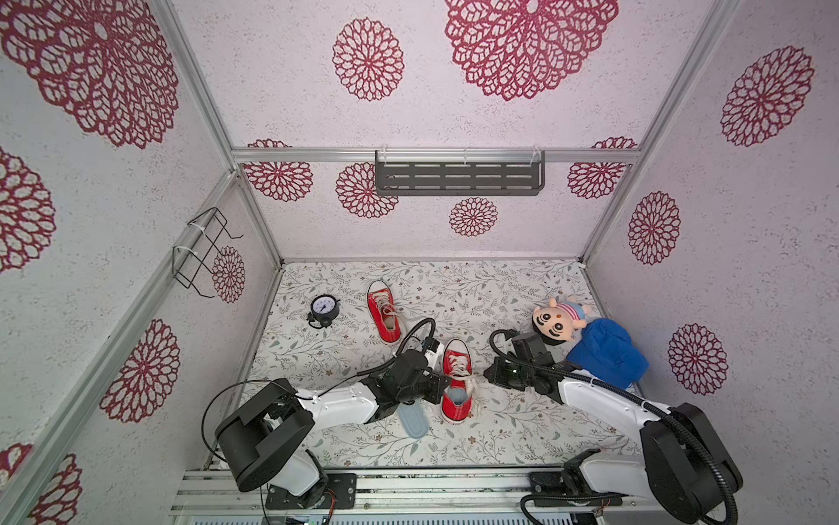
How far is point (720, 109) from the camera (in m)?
0.723
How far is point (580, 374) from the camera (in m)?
0.612
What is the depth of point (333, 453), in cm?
80.9
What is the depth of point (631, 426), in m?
0.488
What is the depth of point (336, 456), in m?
0.808
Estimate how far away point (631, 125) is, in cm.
90.3
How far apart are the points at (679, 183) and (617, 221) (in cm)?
26.8
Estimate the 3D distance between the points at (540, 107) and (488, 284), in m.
0.558
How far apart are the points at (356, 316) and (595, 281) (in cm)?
90.1
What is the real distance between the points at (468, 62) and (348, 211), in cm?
56.1
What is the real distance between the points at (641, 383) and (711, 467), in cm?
67.6
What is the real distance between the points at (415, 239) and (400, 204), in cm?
15.8
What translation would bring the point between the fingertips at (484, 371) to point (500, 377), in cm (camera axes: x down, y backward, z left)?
-1.0, 10.5, -1.8
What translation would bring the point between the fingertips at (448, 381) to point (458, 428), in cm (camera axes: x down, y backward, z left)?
12.1, 0.6, -2.3
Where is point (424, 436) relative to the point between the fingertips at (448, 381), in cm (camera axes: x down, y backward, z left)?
13.4, 2.2, 6.5
